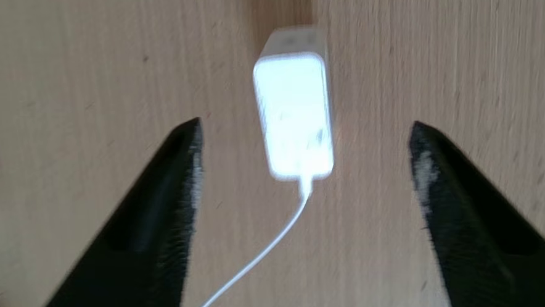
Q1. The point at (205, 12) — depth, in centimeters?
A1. 21.2 cm

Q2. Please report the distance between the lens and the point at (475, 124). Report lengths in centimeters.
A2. 20.6 cm

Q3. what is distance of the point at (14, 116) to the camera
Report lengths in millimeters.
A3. 242 mm

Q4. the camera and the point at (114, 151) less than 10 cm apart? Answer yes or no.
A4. no

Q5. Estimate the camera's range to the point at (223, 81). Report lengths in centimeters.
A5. 22.0 cm

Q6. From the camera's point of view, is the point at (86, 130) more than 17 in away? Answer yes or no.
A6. no

